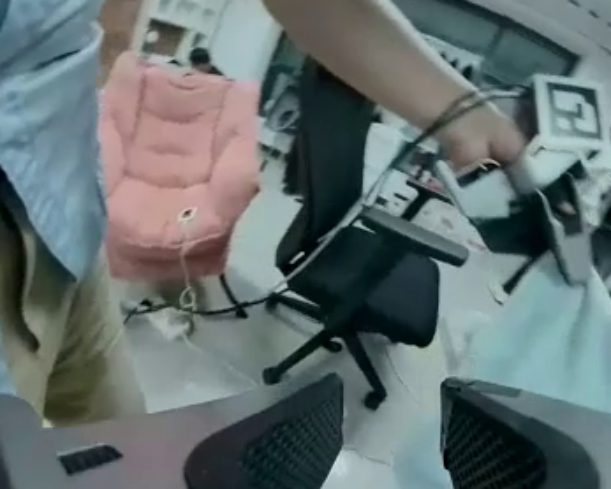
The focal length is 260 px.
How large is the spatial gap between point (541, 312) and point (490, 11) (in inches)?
142.35

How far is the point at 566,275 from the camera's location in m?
0.154

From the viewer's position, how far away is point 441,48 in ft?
7.623

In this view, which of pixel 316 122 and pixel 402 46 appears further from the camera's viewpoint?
pixel 316 122

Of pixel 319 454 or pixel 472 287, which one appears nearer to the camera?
pixel 319 454

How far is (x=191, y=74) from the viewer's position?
3.371ft

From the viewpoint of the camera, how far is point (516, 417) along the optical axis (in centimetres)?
5.1

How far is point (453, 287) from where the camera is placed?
180.5cm

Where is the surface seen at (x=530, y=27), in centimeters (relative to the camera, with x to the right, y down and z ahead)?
(216.9, -242.8, 167.0)

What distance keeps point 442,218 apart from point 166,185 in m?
2.299

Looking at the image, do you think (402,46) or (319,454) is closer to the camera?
(319,454)

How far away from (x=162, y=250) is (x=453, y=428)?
86.0 cm

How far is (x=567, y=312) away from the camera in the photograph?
0.483 feet

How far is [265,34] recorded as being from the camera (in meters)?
2.845

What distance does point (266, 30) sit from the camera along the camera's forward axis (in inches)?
111.06

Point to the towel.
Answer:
(559, 342)

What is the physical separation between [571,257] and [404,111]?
0.667ft

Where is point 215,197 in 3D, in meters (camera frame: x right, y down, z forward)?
(-0.298, -0.151, 0.899)
